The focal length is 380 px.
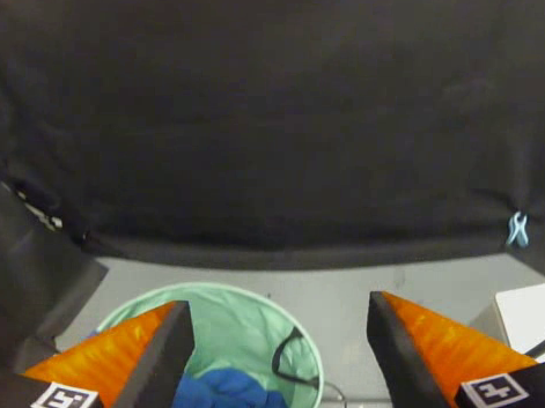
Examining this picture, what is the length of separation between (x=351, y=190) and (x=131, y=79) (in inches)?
24.12

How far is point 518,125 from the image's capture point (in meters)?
0.784

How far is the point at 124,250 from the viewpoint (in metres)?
1.130

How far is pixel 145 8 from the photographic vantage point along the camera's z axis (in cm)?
57.5

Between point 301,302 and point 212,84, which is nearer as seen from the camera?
point 212,84

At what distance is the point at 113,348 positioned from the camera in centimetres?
11.5

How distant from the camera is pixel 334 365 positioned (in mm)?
922

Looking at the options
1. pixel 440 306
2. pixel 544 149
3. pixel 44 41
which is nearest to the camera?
pixel 44 41

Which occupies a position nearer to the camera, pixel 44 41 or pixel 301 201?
pixel 44 41

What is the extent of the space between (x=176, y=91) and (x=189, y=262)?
0.643 meters

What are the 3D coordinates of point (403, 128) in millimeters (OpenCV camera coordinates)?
(303, -189, 802)

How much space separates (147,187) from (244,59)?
47.0cm

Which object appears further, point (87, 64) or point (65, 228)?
point (65, 228)

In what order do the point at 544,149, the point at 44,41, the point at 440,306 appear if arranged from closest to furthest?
1. the point at 44,41
2. the point at 544,149
3. the point at 440,306

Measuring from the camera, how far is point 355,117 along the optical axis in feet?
2.558

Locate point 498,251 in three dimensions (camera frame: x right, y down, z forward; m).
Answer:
(0.765, 0.213, 1.100)

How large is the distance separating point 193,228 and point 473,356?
39.45 inches

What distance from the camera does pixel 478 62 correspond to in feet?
2.184

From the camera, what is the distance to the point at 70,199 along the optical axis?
38.63 inches

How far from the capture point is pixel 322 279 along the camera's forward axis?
1.142 meters

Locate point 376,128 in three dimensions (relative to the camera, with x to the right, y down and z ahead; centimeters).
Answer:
(23.7, -18.8, 80.2)

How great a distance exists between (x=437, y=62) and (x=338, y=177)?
0.395m

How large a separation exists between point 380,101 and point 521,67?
0.368 metres
